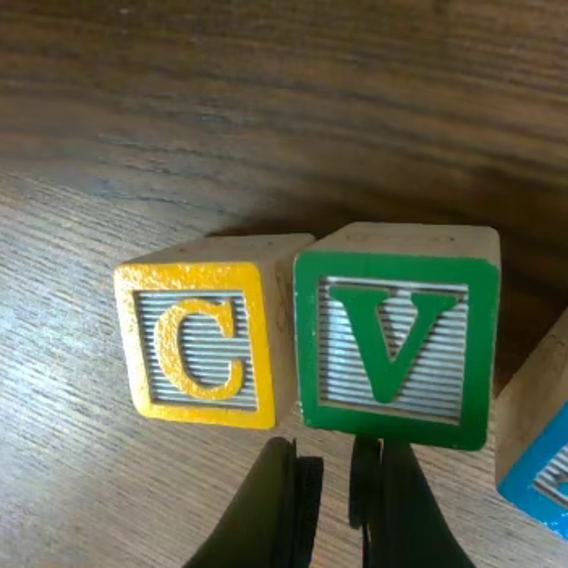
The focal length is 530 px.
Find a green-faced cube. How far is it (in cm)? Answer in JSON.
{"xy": [397, 282], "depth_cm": 7.4}
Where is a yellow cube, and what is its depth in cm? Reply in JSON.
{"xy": [203, 293], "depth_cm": 8.7}
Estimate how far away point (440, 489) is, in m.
0.116
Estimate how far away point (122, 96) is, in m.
0.121
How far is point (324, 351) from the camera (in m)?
0.080
